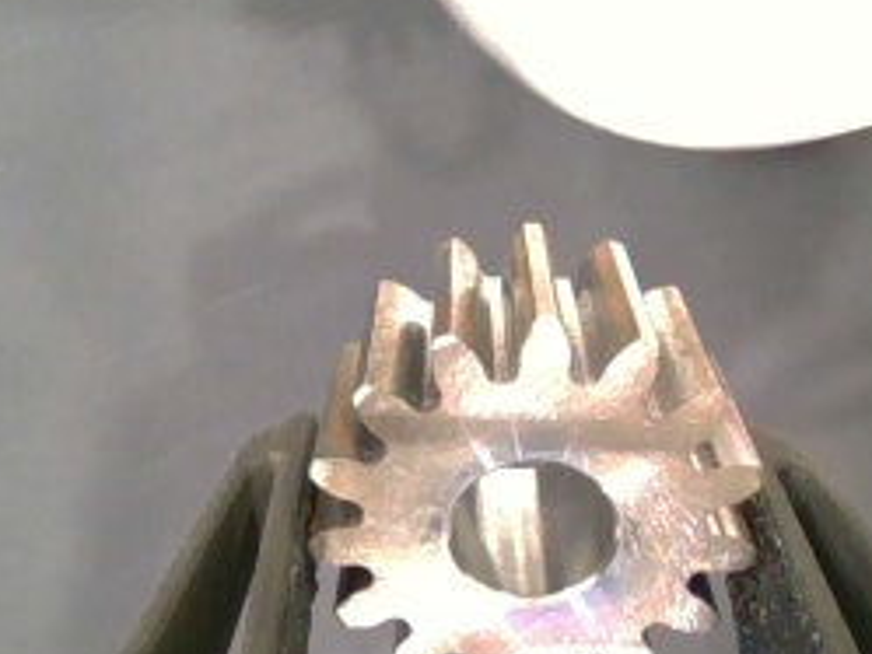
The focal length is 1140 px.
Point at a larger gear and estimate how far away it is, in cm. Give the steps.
Position in the image: (534, 459)
Edges: (316, 554), (724, 386)
Size in the image = √((724 − 316)² + (554 − 386)²) = 441 px
True size ≈ 4.0 cm
Distance from the camera = focal length × true size ÷ size in the image = 1140 × 4.0 ÷ 441 = 10.3 cm
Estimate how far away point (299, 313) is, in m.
0.228
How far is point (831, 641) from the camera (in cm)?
9.0
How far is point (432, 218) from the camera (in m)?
0.220
